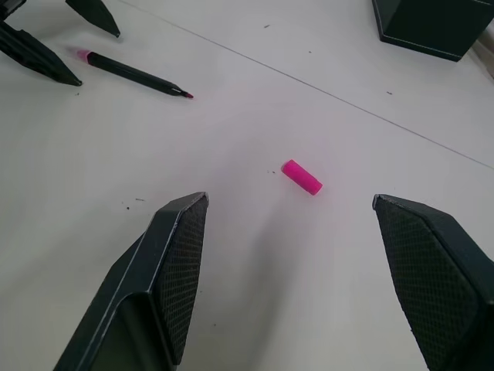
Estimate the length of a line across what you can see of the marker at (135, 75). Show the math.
Real span ≈ 10.5 cm
Edge pixels: (76, 52), (192, 98)
Apparent span = √((192 − 76)² + (98 − 52)²) = 125 px
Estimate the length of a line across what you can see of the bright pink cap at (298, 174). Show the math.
Real span ≈ 3.1 cm
Edge pixels: (285, 163), (318, 191)
Apparent span = √((318 − 285)² + (191 − 163)²) = 43 px
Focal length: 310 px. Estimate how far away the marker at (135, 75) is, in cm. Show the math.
Distance = focal length × real span / apparent span = 310 × 10.5 / 125 = 26.0 cm
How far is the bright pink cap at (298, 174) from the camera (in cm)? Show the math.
Distance = focal length × real span / apparent span = 310 × 3.1 / 43 = 22.3 cm
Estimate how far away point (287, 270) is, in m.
0.184
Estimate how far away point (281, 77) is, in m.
0.295
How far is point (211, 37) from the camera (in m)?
0.301
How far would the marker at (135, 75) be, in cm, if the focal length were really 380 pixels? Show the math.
Distance = focal length × real span / apparent span = 380 × 10.5 / 125 = 31.9 cm
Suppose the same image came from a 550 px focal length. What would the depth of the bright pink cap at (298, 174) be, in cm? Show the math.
Distance = focal length × real span / apparent span = 550 × 3.1 / 43 = 39.7 cm
